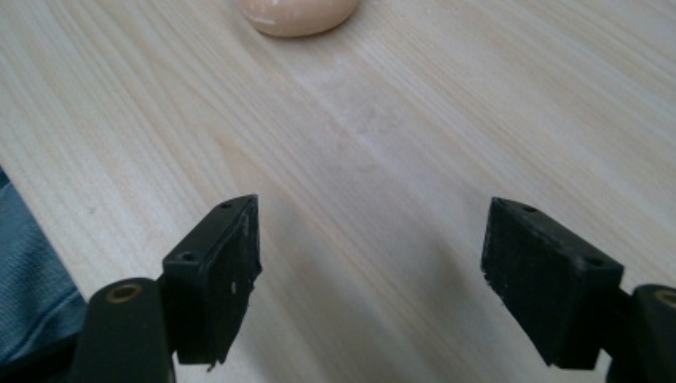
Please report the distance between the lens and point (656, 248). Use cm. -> 12 centimetres
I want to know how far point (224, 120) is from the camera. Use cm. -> 14 centimetres
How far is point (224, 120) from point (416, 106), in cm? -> 8 centimetres
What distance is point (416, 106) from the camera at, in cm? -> 14 centimetres
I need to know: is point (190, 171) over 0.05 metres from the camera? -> Yes
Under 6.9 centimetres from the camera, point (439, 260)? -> No
